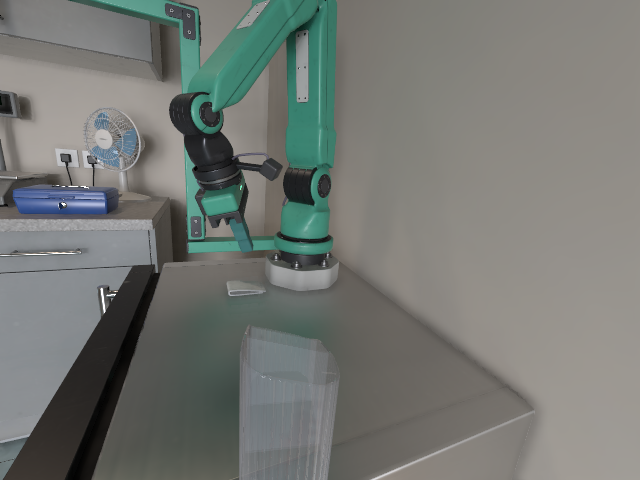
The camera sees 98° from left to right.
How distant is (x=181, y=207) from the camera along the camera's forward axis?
5.167ft

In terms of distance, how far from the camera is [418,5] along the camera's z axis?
0.50 m

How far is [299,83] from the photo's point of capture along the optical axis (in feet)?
1.77

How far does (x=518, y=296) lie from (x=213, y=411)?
1.269ft

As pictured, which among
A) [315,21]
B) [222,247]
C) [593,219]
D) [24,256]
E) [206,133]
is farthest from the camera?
[24,256]

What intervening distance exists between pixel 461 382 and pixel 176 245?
162.2 cm

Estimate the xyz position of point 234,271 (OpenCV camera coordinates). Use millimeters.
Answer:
(-205, 75, 667)

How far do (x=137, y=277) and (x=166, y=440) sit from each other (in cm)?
43.6

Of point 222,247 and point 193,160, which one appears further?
point 222,247

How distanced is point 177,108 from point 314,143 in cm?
26.3

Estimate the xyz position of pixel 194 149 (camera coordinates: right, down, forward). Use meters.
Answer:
(-0.173, -0.125, 0.384)

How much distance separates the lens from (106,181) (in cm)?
141.2

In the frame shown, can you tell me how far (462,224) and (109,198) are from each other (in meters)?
1.15

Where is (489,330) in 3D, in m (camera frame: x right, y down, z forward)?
(0.239, 0.127, 0.392)

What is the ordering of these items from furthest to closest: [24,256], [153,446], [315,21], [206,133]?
1. [24,256]
2. [315,21]
3. [206,133]
4. [153,446]

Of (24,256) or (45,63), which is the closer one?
(24,256)

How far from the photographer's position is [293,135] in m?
0.58

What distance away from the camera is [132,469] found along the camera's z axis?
23.5cm

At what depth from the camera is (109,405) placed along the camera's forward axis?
1.018 feet

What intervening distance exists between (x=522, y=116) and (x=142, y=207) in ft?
4.29

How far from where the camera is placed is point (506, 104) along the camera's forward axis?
0.36 meters

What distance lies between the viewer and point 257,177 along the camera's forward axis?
5.545 feet

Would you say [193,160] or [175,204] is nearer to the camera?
[193,160]
